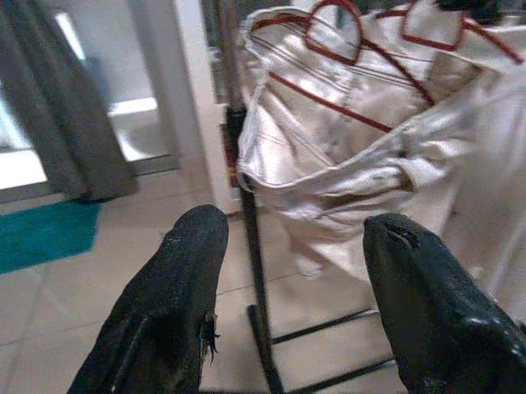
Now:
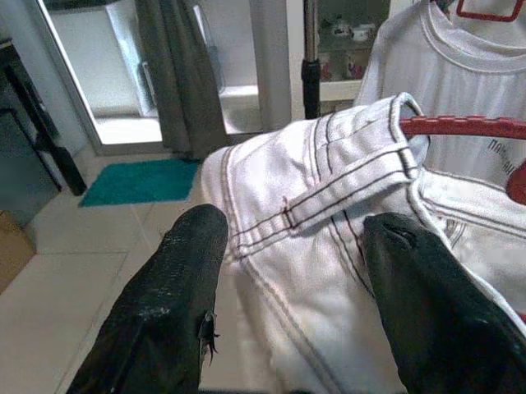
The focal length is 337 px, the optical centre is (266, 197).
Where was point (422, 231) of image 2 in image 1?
on the gripper
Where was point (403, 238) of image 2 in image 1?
on the gripper
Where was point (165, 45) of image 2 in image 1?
[25, 66]
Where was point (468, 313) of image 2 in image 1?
on the gripper
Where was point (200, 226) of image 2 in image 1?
on the gripper
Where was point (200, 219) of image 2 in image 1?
on the gripper
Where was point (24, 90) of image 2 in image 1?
out of view
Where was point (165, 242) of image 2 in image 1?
on the gripper
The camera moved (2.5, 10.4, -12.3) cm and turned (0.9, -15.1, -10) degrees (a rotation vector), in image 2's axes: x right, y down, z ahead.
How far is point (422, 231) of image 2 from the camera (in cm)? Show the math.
In image 1: it moves with the camera, so can't triangulate
Depth by eye ≈ 8.1 cm
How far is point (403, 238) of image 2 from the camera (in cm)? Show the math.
In image 1: it moves with the camera, so can't triangulate
Depth by eye ≈ 8.0 cm
